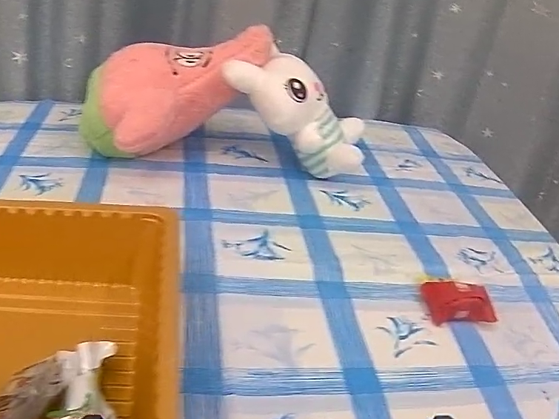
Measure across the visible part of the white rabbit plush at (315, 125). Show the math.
Real size ≈ 15.8 cm
Opposite edges: (262, 66), (354, 168)
Apparent size = √((354 − 262)² + (168 − 66)²) = 137 px
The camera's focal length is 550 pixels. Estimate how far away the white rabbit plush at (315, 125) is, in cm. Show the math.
Depth = focal length × real size ÷ apparent size = 550 × 15.8 ÷ 137 = 63.4 cm
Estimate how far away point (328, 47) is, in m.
0.814
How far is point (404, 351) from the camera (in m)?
0.446
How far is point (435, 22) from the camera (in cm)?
82.9
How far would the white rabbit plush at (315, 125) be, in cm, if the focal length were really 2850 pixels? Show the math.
Depth = focal length × real size ÷ apparent size = 2850 × 15.8 ÷ 137 = 328.7 cm
